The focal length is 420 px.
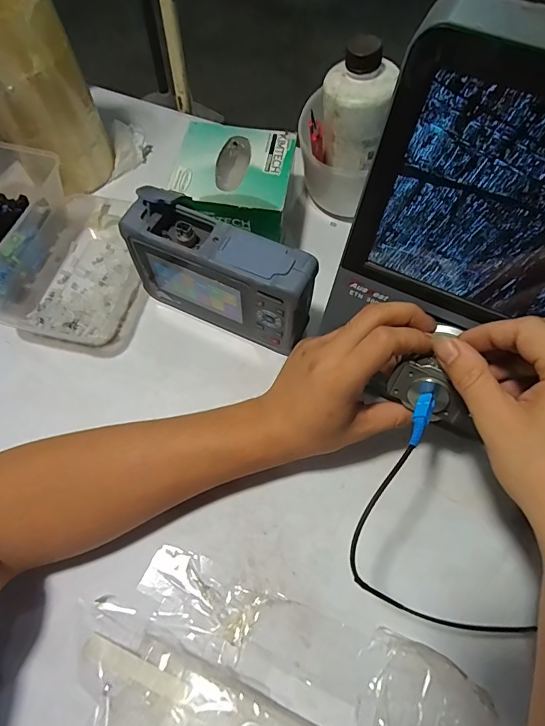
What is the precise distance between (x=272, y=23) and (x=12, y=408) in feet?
7.165

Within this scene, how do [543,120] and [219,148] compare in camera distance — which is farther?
[219,148]

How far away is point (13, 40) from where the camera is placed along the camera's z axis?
1.199 feet

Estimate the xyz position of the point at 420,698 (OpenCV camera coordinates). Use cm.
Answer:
(10.5, 23.8, 29.5)

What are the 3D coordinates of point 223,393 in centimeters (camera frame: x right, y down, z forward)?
(-4.8, 3.0, 40.4)

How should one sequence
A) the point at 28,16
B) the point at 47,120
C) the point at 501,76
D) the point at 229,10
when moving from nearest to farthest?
the point at 501,76
the point at 28,16
the point at 47,120
the point at 229,10

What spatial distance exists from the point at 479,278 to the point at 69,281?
397 mm

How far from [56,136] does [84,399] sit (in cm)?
28.9

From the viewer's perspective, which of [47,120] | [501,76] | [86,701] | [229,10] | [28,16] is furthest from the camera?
[229,10]

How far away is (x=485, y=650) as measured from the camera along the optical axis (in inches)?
12.06

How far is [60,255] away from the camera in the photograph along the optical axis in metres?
0.469

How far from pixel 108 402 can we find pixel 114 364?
0.041m

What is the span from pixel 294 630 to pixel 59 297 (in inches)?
15.05

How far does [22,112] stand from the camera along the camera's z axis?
16.14 inches

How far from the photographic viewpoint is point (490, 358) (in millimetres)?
290

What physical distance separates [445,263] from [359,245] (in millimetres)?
60

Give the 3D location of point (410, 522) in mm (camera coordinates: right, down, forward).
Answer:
(116, 135, 351)

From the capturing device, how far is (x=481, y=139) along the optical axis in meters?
0.227

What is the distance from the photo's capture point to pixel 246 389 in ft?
1.327

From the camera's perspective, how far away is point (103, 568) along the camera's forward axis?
32.9 centimetres

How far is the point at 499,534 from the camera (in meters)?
0.346

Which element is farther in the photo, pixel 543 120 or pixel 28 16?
pixel 28 16
